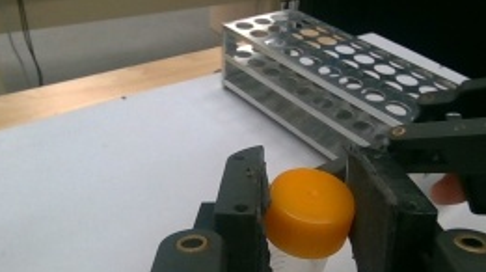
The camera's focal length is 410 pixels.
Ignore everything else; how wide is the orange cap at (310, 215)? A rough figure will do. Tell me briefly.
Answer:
0.02 m, roughly.
